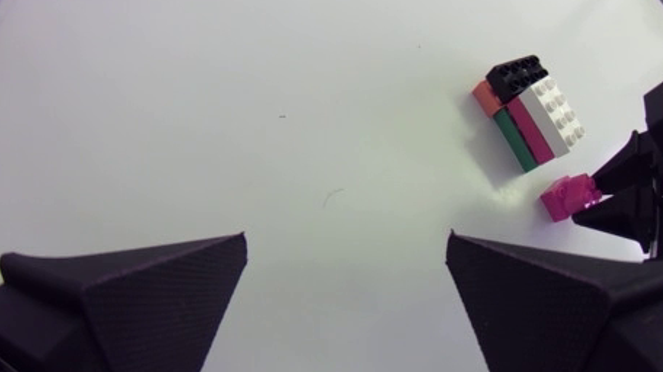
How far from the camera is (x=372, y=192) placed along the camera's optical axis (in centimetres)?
25.9

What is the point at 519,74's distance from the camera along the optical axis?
25.3 cm

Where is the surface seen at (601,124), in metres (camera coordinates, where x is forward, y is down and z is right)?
(0.296, -0.066, 0.326)

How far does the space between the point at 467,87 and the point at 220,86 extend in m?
0.233

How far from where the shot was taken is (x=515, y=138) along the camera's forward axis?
26.7 centimetres

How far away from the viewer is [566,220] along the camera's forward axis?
26.2 cm

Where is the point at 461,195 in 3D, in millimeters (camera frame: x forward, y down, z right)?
(262, 9, 109)

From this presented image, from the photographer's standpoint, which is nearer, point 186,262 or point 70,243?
point 186,262

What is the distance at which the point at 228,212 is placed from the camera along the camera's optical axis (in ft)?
0.811

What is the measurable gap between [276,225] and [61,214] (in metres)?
0.212

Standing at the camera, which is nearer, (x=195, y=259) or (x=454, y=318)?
(x=195, y=259)

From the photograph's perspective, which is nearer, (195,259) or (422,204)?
(195,259)

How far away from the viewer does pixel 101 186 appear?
0.244 meters

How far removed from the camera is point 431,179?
264 mm

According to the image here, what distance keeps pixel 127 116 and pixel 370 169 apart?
8.95 inches

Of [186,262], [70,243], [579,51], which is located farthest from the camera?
[579,51]

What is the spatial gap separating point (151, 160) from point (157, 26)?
0.155 metres

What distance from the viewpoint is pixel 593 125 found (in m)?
0.294

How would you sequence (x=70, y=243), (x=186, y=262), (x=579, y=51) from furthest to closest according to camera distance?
(x=579, y=51) → (x=70, y=243) → (x=186, y=262)

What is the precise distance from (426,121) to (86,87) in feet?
1.135

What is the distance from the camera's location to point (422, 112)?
280 millimetres

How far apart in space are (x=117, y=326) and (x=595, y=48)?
0.551 meters

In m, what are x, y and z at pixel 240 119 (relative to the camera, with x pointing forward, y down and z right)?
(0.267, -0.055, -0.077)
